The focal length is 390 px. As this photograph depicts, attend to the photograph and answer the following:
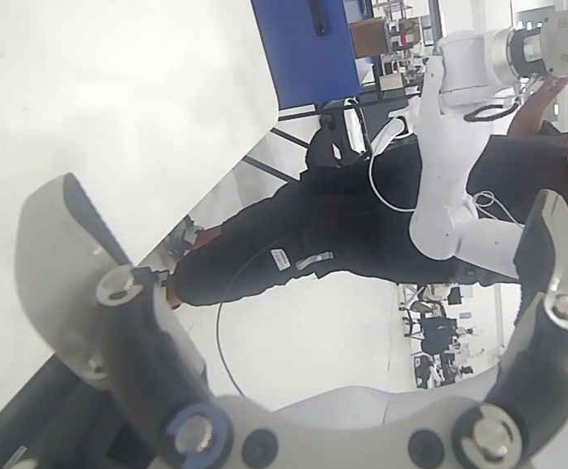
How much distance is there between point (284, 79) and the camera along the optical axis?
78.7cm

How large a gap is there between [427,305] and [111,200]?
5996 millimetres

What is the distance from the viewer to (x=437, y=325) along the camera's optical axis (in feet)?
19.01

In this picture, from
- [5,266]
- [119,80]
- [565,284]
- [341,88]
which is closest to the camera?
[565,284]

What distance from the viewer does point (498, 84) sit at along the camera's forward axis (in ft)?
1.45

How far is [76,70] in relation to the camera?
32.6cm

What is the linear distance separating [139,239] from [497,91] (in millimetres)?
466

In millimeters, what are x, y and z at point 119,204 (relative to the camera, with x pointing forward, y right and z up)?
(362, -141, 27)

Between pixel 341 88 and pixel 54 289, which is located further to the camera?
pixel 341 88

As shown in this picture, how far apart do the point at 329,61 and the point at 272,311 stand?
1.88 m

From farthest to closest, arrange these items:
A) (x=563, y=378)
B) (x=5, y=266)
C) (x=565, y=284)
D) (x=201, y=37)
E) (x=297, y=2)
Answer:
(x=297, y=2), (x=201, y=37), (x=5, y=266), (x=565, y=284), (x=563, y=378)

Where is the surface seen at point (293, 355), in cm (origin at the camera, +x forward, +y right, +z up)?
(264.9, 7.1, -76.8)

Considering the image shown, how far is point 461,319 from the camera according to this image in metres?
5.68

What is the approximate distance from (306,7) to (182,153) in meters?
0.46

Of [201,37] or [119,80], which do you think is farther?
[201,37]

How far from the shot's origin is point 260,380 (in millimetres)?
2188

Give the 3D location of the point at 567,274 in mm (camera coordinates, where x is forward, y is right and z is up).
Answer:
(88, 69, -11)

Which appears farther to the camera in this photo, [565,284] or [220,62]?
[220,62]

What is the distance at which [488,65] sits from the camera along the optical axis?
1.448 feet

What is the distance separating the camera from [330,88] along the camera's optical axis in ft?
2.57

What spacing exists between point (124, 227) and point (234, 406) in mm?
326

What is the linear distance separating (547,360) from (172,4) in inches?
20.33

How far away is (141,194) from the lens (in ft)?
1.27
